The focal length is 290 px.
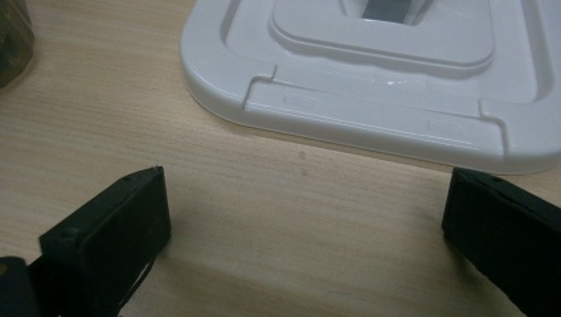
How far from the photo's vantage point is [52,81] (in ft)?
0.413

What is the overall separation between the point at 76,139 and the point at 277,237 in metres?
0.087

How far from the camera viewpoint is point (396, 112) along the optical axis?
0.105 metres

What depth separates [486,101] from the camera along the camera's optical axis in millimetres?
105

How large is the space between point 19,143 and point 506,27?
0.211 m

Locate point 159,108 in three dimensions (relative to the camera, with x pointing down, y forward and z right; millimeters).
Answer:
(-20, 119, -50)

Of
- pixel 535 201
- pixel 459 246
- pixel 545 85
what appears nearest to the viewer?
pixel 535 201

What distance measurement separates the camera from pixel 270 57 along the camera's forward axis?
122 mm

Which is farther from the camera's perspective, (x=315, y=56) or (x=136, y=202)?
(x=315, y=56)

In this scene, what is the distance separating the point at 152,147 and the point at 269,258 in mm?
61

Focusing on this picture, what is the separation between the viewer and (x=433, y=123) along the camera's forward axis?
10.2 centimetres

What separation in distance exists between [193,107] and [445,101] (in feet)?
0.323

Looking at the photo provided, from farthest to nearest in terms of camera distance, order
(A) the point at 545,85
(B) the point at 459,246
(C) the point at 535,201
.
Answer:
(A) the point at 545,85 → (B) the point at 459,246 → (C) the point at 535,201

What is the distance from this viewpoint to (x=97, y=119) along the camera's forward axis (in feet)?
0.381

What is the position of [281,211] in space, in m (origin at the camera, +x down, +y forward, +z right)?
(0.018, 0.098, 0.000)

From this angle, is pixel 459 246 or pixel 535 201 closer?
pixel 535 201

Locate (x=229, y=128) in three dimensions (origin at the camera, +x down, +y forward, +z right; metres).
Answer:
(-0.012, 0.114, -0.020)

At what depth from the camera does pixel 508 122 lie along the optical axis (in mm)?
101

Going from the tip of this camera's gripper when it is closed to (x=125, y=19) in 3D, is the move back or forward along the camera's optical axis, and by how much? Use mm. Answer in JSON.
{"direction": "forward", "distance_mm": 32}

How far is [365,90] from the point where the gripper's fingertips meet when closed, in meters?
0.042

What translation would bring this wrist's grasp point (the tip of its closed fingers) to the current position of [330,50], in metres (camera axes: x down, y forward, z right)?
(-0.052, 0.008, 0.012)

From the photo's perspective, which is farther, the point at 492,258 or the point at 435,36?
the point at 435,36

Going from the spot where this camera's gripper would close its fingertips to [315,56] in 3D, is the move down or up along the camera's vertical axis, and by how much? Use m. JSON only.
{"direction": "up", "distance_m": 0.050}

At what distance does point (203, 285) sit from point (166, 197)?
3.1 cm

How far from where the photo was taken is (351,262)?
91 mm

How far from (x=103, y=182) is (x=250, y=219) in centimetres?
5.5

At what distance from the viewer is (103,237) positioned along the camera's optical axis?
0.055 metres
